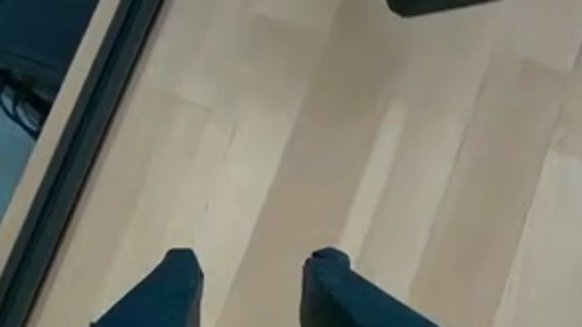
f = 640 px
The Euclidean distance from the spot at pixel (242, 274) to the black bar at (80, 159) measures 11.3 centimetres.
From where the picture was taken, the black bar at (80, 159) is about 35.5 centimetres away.
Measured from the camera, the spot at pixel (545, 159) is 39.4 centimetres away.
